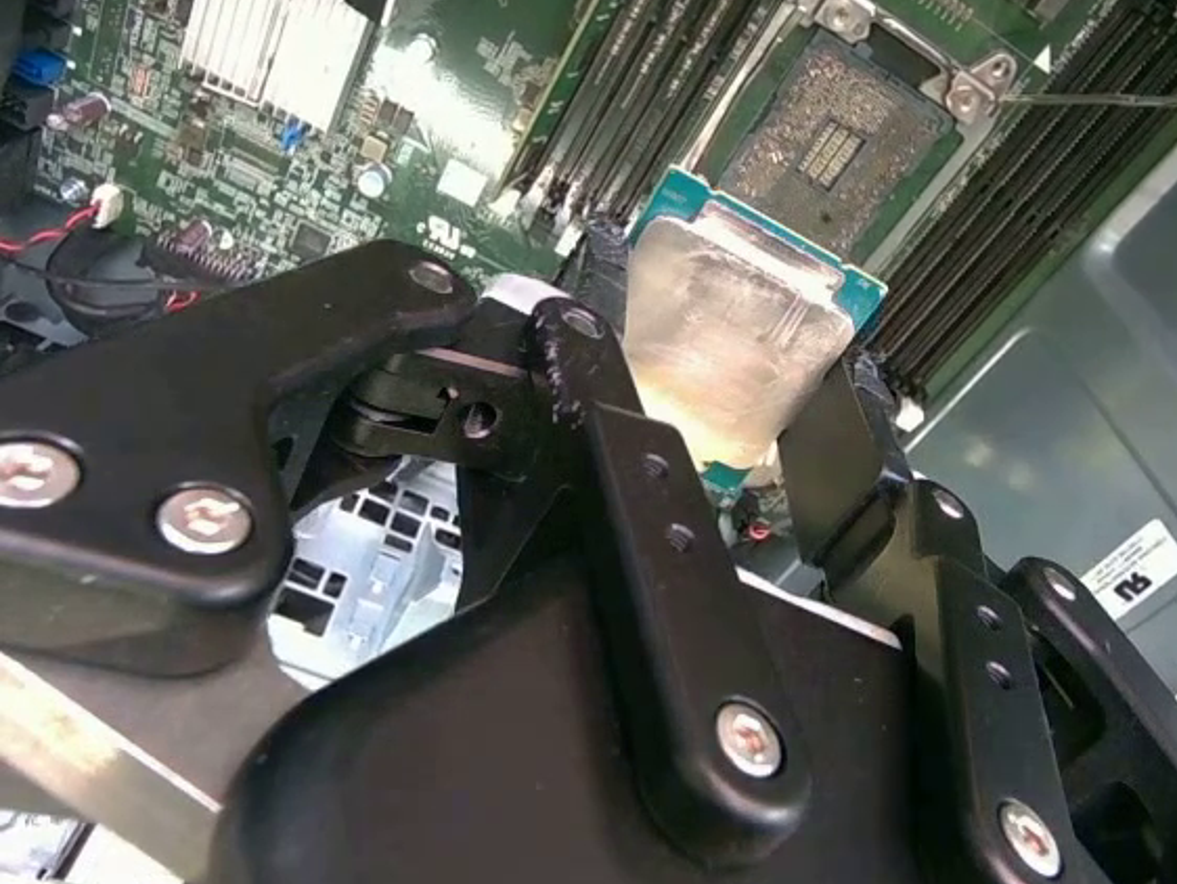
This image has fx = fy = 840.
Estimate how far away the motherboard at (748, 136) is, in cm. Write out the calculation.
True size ≈ 35.3 cm
Opposite edges: (42, 136), (1175, 136)
Size in the image = 1175 - 42 = 1133 px
Depth = focal length * true size / size in the image = 840 * 35.3 / 1133 = 26.2 cm
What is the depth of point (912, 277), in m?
0.279
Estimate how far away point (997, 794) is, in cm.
6.9
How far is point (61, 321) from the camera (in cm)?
27.5
